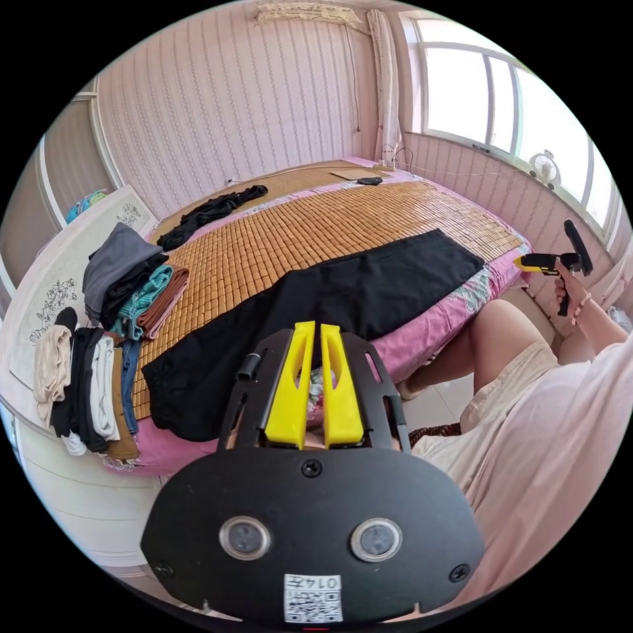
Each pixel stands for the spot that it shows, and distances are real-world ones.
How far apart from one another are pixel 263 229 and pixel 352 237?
1.403 ft

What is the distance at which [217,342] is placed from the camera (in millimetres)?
424

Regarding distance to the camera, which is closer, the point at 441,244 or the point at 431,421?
the point at 441,244

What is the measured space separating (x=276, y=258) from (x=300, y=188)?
0.847m

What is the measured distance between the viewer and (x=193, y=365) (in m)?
0.392

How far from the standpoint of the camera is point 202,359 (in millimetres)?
400

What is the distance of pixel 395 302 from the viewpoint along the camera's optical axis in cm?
46.5

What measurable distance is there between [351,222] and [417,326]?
55.4 centimetres

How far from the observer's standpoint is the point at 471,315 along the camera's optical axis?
0.472 metres

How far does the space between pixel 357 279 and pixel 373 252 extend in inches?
6.04

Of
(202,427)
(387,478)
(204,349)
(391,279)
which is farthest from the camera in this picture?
(391,279)

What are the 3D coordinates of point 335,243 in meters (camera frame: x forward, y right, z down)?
(0.658, 0.062, -0.296)

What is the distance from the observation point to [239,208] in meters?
1.046

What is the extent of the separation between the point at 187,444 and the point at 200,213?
1.275 m

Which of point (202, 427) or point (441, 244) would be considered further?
point (441, 244)

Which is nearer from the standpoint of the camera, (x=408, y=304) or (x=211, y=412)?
(x=211, y=412)

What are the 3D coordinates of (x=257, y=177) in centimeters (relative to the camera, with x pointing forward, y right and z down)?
(159.8, -67.5, -159.8)

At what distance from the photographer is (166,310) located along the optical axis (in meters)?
0.546

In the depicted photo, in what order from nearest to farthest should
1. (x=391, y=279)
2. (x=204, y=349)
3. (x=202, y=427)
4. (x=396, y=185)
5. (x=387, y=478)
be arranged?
(x=387, y=478)
(x=202, y=427)
(x=204, y=349)
(x=391, y=279)
(x=396, y=185)

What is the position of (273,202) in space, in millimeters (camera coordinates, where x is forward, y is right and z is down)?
(1000, -286, -750)

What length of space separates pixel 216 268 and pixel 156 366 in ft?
1.418

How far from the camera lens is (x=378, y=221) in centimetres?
73.3

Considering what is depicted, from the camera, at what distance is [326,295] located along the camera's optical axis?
487 millimetres
